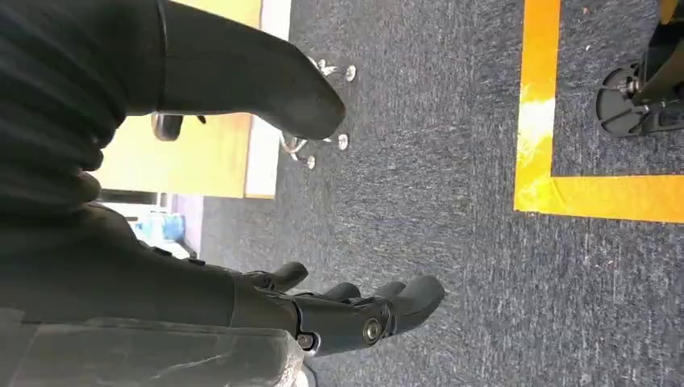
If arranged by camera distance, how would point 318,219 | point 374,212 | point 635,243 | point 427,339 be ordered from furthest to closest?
1. point 318,219
2. point 374,212
3. point 427,339
4. point 635,243

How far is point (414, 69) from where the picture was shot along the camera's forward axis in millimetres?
802

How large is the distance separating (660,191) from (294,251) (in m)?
0.987

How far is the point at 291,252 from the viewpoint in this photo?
1.231 metres

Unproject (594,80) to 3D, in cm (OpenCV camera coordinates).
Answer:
(36.4, -16.7, 49.8)

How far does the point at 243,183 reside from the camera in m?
1.380

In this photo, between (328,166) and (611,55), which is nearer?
(611,55)

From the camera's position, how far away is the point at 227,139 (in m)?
1.330

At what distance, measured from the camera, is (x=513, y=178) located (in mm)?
590

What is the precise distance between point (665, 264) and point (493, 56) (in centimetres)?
41.9

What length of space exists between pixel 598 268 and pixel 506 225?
0.148 m

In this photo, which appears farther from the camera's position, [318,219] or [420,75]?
[318,219]

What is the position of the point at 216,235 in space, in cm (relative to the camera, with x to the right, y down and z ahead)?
(-72.5, 22.4, 200.7)

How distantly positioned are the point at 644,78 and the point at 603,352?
35.2 centimetres

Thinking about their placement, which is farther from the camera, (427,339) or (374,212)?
(374,212)

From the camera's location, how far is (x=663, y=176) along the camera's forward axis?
0.431 meters

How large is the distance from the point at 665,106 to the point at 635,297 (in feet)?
0.793

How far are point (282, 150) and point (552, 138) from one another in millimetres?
1015

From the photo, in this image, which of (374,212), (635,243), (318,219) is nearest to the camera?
(635,243)

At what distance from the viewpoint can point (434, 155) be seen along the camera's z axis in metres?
0.738

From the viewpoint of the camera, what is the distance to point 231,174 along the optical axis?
4.437 ft

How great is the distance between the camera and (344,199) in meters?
0.999

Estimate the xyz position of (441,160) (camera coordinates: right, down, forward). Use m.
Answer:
(0.205, -0.073, 0.721)
